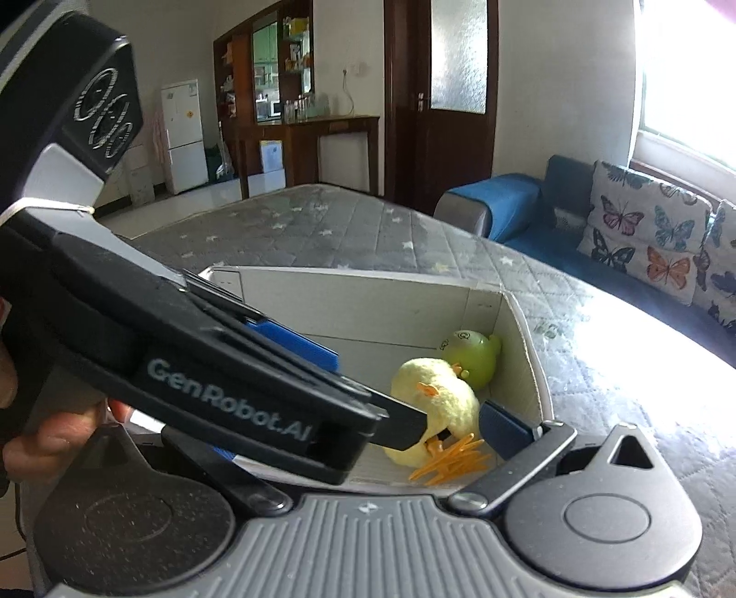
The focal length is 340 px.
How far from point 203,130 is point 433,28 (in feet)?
10.71

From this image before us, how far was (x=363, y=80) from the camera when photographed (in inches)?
83.81

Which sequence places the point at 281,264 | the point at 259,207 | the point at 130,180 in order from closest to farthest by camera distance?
1. the point at 281,264
2. the point at 259,207
3. the point at 130,180

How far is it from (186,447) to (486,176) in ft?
6.85

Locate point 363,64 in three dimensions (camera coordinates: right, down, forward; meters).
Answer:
(-0.020, -1.893, 2.053)

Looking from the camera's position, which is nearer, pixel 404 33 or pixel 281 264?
pixel 281 264

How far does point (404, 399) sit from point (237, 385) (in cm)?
16.2

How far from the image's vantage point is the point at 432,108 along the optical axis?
210.6cm

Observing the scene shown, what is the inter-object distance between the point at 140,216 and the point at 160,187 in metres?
0.74

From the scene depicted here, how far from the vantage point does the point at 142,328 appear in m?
0.06

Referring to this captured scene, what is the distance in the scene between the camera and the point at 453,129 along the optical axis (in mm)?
2049

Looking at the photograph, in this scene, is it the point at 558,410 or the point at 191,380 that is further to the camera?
the point at 558,410

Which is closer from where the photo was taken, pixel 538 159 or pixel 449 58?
pixel 538 159

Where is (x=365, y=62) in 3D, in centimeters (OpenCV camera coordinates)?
(-0.9, -189.9, 203.6)

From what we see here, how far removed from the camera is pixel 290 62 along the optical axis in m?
2.69

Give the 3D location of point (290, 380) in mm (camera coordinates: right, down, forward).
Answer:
(-18, 15, 78)

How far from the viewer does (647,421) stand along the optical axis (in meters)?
0.23

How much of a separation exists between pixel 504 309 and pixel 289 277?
0.19 metres

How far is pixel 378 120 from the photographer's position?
2.21m

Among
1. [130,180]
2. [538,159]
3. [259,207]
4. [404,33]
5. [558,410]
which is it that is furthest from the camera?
[130,180]

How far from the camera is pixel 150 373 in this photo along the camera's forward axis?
6.1cm

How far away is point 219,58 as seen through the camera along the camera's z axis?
3366 mm

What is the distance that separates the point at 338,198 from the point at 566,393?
2.026 feet
